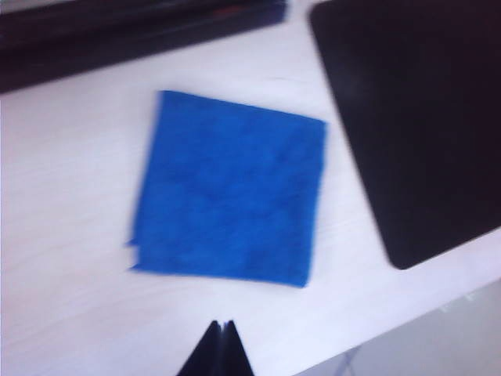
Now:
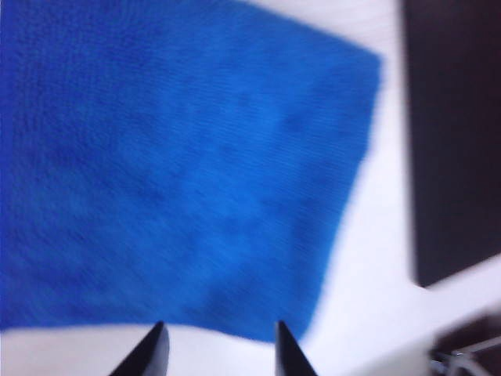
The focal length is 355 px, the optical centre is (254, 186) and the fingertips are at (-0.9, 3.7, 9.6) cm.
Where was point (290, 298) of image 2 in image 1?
[294, 256]
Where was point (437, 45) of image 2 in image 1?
[359, 113]
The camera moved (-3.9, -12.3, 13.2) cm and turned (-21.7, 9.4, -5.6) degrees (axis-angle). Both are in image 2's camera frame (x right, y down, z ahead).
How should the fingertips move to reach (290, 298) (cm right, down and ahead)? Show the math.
Same point in image 1: (294, 256)
Lens distortion: small
Corrected for the turn = (294, 256) rotated by (21.7, -9.4, 5.6) degrees = (235, 120)
Parallax in y = 120 - 298 = -178 px
Pixels from centre = 120 - 186 = -66 px
Depth = (focal length · move down - pixels from centre · move ahead) / parallax = (355 · (-12.3) - (-66) · 13.2) / (-178) = (-4366.5 - (-871.2)) / (-178) = -3495.3 / (-178) = 19.6 cm
Right of the camera = (x - centre x) · depth / focal length = (290 - 254) · 19.6 / 355 = 2.0 cm
Down from the camera = (y - centre y) · depth / focal length = (298 - 186) · 19.6 / 355 = 6.2 cm
From the fingertips = (right, down, depth) - fingertips = (2.0, 6.2, 19.6) - (-0.9, 3.7, 9.6) = (2.9, 2.5, 10.0) cm
Between the fingers? no
